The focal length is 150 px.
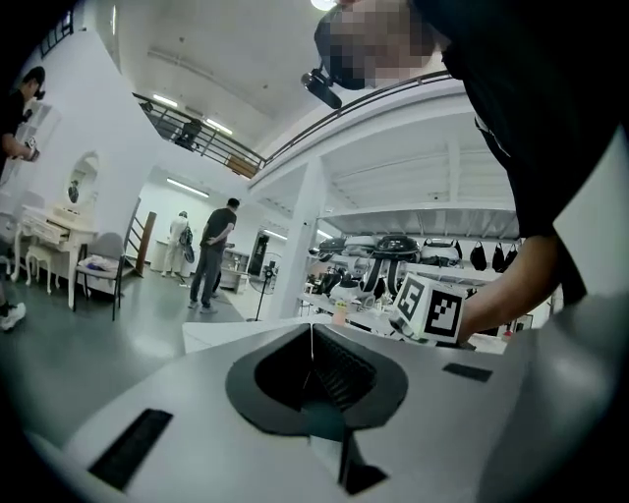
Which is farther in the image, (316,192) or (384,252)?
(316,192)

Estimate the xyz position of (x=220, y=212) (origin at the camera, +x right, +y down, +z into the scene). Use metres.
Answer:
(-1.428, -0.603, 2.035)

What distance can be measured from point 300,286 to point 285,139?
453.2 centimetres

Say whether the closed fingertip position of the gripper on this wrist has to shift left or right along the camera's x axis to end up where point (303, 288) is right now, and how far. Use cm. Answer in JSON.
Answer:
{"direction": "left", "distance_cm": 11.2}

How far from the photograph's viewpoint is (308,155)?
1891 millimetres

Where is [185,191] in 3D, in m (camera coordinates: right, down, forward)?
(-3.607, -1.715, 3.241)

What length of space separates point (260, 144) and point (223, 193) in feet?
10.962

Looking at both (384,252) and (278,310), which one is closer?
(384,252)

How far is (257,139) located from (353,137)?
6270 millimetres

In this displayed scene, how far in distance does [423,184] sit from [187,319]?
399.8 centimetres

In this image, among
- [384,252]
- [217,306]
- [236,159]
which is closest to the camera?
[384,252]

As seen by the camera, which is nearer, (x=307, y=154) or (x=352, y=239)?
(x=352, y=239)

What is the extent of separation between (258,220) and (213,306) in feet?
11.449

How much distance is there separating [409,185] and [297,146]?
1.900 meters

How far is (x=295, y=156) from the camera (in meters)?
2.166

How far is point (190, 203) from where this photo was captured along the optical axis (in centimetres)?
342.0

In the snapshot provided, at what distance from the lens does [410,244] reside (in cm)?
96.3

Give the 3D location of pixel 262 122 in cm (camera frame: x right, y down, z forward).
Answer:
(-190.4, -492.5, 440.5)

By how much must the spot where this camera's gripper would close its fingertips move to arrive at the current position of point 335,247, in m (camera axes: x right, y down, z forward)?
(0.199, -0.095, 1.240)

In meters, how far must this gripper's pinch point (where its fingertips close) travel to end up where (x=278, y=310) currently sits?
1.501

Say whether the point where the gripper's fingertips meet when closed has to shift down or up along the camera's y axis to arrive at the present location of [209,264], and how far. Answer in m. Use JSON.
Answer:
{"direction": "down", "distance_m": 0.147}

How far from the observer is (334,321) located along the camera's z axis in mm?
550

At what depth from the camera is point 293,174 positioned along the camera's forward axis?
2.224 metres

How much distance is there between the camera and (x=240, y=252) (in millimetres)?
4793

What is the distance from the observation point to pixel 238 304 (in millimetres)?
3328

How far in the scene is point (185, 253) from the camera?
10.272ft

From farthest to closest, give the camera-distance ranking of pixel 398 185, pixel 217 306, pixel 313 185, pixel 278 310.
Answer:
pixel 217 306, pixel 398 185, pixel 313 185, pixel 278 310
